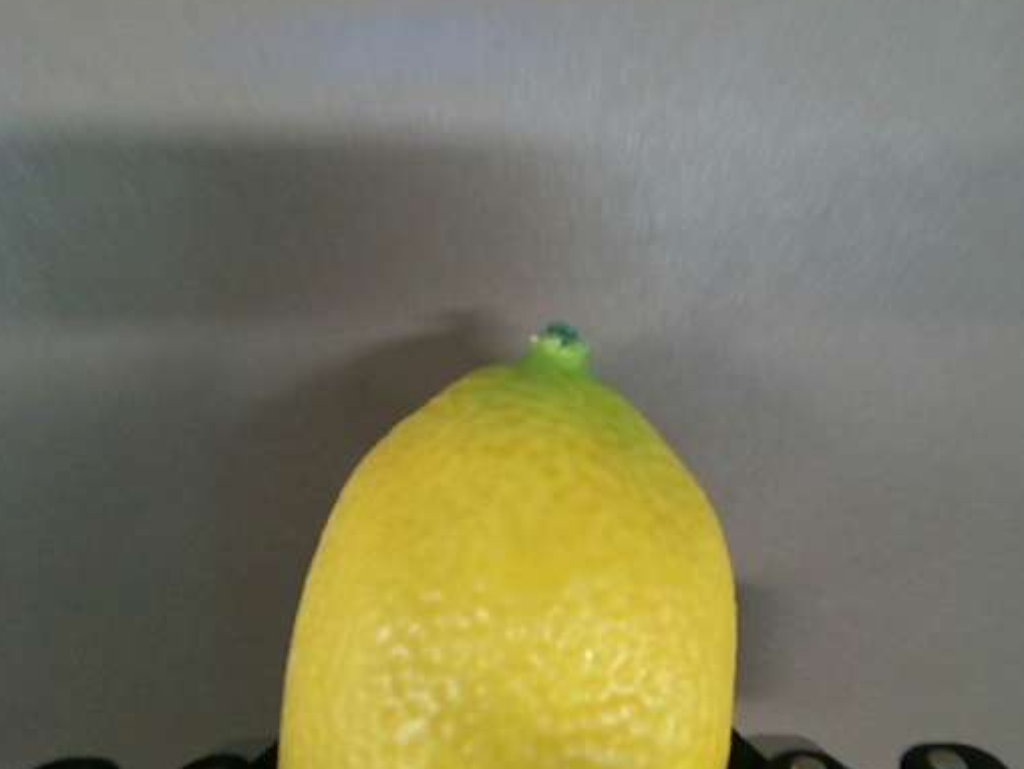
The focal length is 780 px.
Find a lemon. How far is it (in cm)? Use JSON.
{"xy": [509, 687], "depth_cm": 8.5}
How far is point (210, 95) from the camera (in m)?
0.132
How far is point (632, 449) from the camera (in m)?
0.104
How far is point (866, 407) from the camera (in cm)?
15.9
